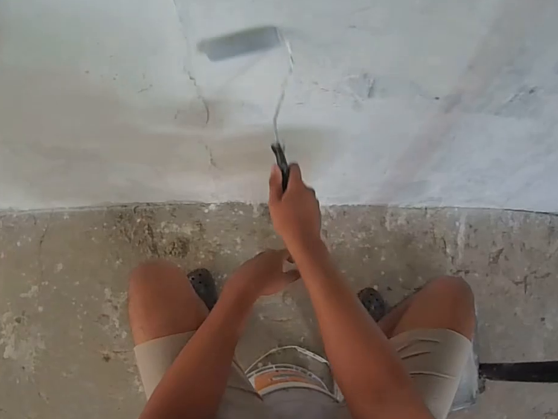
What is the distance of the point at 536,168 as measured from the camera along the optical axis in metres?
0.953

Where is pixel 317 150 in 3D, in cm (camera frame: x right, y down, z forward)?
(9.4, -14.1, 87.7)

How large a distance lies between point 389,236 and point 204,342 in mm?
867

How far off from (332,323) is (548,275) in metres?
1.246

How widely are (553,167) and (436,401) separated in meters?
0.897

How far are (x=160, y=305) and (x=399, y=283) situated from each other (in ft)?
2.756

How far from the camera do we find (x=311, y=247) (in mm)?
541

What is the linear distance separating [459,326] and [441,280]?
0.320ft

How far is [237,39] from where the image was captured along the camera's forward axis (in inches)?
20.74

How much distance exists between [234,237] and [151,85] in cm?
60.1

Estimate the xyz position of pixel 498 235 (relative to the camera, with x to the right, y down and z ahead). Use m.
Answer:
(0.811, 0.076, 1.194)

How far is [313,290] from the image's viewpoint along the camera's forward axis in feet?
1.688

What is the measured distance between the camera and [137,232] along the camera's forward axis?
1.093 m

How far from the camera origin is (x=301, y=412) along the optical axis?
0.649m

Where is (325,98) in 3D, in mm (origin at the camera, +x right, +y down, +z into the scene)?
(93, -213, 688)

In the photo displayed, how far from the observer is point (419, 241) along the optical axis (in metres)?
1.178

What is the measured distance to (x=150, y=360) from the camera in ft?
1.665

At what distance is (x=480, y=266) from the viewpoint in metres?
1.165
